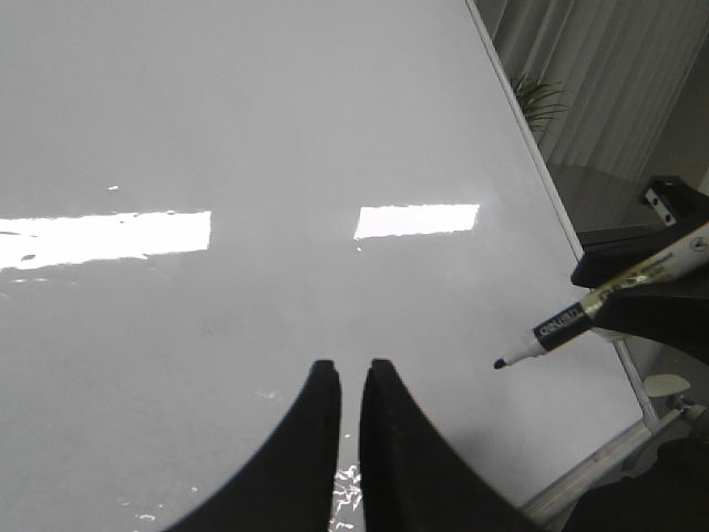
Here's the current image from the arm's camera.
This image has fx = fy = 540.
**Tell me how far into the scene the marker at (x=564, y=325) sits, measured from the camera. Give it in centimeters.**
27.6 centimeters

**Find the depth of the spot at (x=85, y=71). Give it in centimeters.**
31.2 centimeters

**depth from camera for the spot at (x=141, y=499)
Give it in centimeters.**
24.8 centimeters

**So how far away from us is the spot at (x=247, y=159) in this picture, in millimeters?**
364 millimeters

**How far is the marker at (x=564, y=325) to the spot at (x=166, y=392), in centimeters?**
20.1 centimeters

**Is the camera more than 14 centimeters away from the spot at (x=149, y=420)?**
yes

